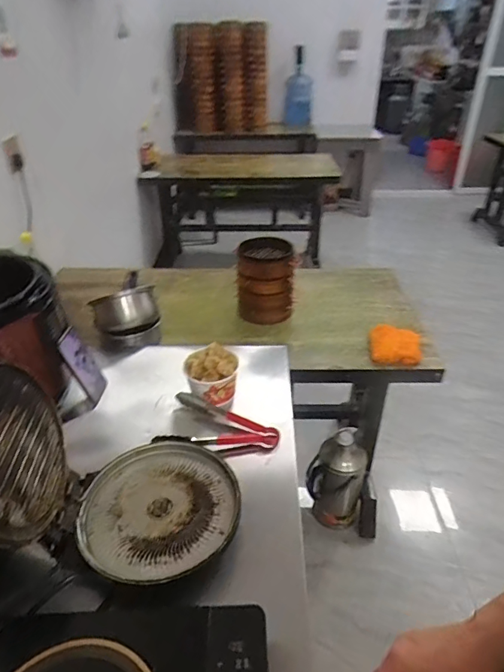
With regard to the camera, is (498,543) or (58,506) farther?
(498,543)

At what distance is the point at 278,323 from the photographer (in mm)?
1381

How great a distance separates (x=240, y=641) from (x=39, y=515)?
318 mm

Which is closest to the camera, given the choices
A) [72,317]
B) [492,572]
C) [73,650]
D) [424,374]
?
[73,650]

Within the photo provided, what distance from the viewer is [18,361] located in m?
0.897

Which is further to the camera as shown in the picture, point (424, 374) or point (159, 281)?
point (159, 281)

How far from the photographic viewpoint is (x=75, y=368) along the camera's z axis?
3.076 feet

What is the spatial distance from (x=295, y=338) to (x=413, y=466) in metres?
0.959

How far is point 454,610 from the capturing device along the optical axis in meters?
1.369

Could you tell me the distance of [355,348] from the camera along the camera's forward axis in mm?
1255

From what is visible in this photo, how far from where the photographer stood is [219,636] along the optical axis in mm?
538

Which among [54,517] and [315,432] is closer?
[54,517]

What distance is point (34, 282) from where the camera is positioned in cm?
87.4

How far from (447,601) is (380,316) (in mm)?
899

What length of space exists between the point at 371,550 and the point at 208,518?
3.516ft

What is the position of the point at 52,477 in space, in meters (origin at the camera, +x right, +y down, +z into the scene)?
(-0.300, 0.212, 0.686)

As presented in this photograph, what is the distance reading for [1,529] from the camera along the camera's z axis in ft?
1.794

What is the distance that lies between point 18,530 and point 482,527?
1.639 metres

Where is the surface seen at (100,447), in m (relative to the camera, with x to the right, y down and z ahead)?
(-0.368, 0.271, 1.106)

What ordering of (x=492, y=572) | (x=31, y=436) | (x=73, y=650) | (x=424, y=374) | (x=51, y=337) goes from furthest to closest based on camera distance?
1. (x=492, y=572)
2. (x=424, y=374)
3. (x=51, y=337)
4. (x=31, y=436)
5. (x=73, y=650)

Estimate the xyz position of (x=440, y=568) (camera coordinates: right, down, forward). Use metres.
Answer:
(0.623, 0.767, 1.504)

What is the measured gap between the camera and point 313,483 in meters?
1.573

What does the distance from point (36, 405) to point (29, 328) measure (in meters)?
0.241
